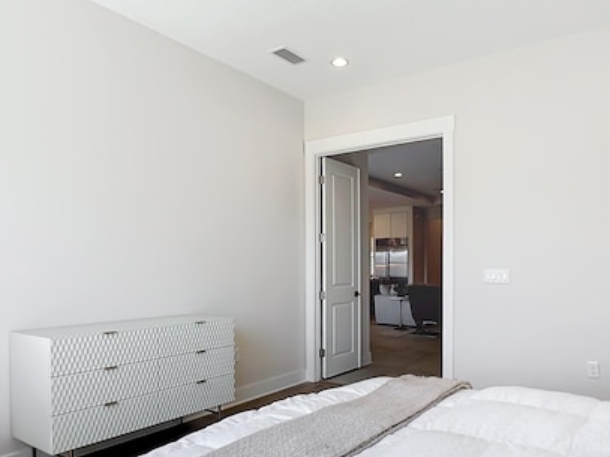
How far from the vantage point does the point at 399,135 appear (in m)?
4.22

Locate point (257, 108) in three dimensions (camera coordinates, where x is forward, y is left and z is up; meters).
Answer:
(4.44, 0.40, 1.05)

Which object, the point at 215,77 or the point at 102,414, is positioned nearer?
the point at 102,414

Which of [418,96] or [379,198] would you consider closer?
[418,96]

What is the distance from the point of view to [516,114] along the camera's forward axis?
12.0ft

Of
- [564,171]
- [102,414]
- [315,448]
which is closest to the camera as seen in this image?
[315,448]

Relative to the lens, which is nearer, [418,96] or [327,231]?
[418,96]

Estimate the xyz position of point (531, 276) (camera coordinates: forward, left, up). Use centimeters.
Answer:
(349, -171, -36)

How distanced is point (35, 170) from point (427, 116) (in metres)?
2.89

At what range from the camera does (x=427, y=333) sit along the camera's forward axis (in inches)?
318

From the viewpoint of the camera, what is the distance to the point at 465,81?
3913 millimetres

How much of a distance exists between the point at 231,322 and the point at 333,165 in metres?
2.16

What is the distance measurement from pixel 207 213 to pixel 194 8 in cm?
145

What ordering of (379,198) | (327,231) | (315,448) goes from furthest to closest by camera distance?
(379,198)
(327,231)
(315,448)

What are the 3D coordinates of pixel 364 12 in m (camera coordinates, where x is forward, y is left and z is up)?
(3.23, -0.40, 1.40)

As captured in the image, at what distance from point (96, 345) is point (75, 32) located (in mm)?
1932

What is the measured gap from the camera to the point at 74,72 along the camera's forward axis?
10.6 feet

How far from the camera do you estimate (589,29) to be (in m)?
3.32

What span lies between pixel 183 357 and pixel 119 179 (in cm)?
126

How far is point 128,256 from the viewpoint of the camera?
11.2 feet

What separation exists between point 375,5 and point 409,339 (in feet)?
18.0

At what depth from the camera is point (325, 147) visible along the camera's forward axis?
476 centimetres

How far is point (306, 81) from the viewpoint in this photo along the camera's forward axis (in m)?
4.45
